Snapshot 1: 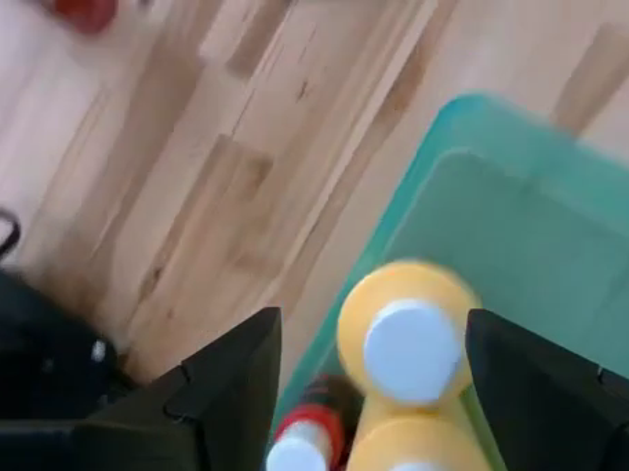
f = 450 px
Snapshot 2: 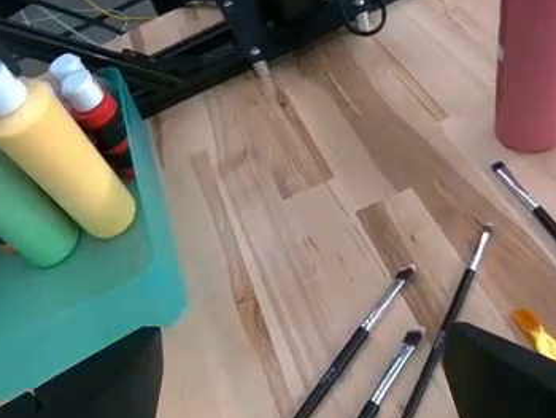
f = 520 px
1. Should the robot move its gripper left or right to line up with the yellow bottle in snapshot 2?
left
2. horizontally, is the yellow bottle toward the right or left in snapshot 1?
right
